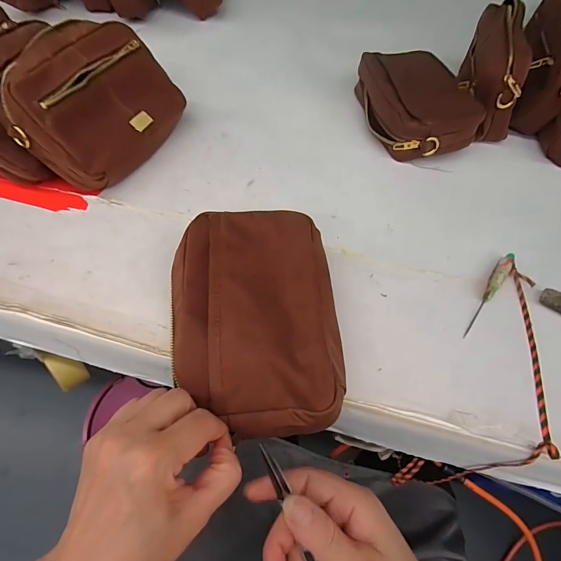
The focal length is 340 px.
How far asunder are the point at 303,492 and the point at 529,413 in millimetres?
200

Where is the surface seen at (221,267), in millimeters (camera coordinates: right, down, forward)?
(-49, -11, 284)

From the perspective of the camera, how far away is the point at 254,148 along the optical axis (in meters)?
0.476

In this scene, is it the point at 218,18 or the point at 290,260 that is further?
the point at 218,18

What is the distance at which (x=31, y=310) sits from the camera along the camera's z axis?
319mm

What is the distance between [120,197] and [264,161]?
0.612 ft

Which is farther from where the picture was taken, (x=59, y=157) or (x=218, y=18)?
(x=218, y=18)

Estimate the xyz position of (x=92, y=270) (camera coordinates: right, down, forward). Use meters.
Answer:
(-0.193, -0.010, 0.353)

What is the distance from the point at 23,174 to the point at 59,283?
0.475 feet

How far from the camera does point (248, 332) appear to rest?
258mm

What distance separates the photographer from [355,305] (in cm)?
33.8

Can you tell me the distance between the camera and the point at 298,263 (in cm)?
29.7

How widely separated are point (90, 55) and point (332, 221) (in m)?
0.327

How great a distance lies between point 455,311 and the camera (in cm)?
34.2

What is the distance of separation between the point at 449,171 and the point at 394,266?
19.1 cm

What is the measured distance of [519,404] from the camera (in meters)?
0.291

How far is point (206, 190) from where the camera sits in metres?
0.423

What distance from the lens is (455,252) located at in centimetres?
38.5

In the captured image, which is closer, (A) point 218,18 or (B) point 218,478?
(B) point 218,478

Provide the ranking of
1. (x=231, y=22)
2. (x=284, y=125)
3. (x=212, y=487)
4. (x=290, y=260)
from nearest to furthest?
(x=212, y=487)
(x=290, y=260)
(x=284, y=125)
(x=231, y=22)

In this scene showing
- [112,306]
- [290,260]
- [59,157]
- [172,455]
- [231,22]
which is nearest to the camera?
[172,455]

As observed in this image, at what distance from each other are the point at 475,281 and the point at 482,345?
0.226 feet

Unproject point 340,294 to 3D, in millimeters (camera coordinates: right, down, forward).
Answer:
(60, 14, 343)
